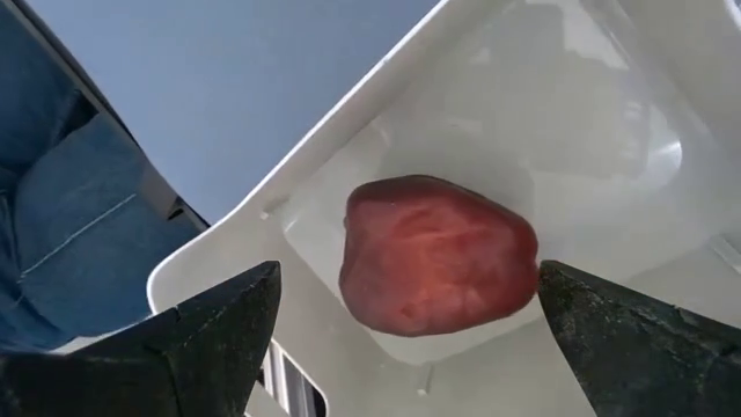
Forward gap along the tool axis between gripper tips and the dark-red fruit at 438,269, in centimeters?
1.2 cm
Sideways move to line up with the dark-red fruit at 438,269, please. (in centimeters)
1.1 cm right
